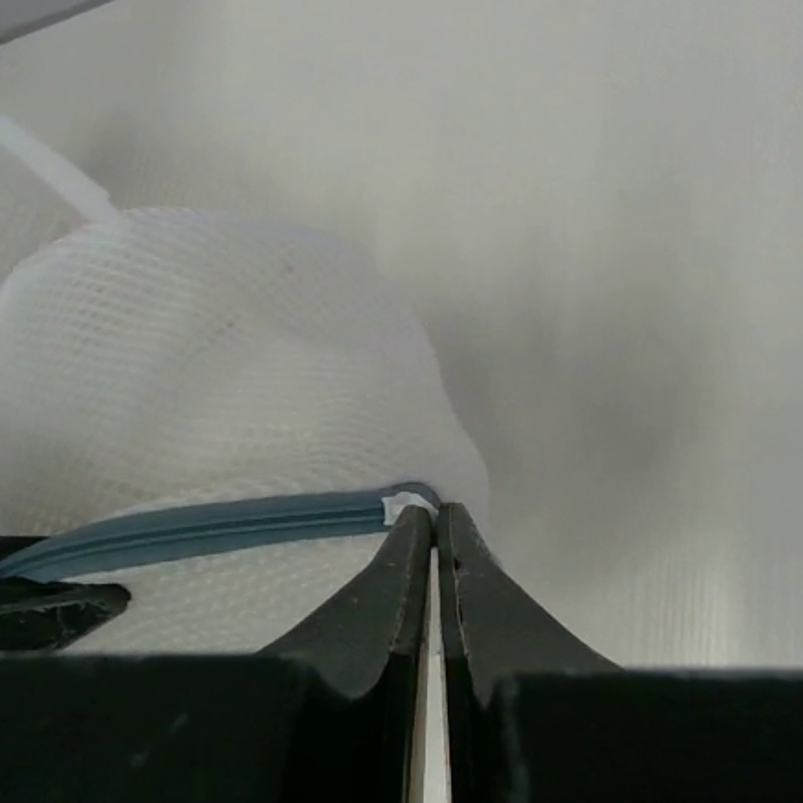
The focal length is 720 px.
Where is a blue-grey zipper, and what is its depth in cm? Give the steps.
Pixel: (207, 529)
Endpoints: (3, 561), (435, 497)
Size in pixels = √((435 - 3)² + (561 - 497)²) = 437 px
Physical size ≈ 9.4 cm
Depth = focal length × physical size / size in pixels = 720 × 9.4 / 437 = 15.5 cm
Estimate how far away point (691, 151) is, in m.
0.32
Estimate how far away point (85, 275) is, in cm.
19.1
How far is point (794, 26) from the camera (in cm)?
30.5
